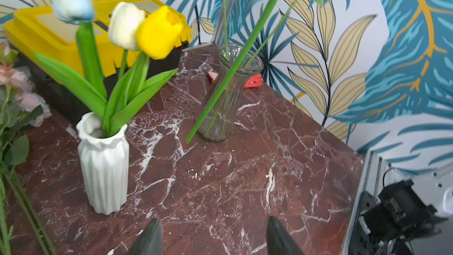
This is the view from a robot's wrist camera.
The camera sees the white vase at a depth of 24.5 centimetres.
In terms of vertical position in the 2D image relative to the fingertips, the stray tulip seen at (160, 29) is further up.
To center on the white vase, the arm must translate left.
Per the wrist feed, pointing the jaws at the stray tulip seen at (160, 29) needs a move up.
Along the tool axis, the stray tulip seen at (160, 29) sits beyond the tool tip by 12.9 centimetres.
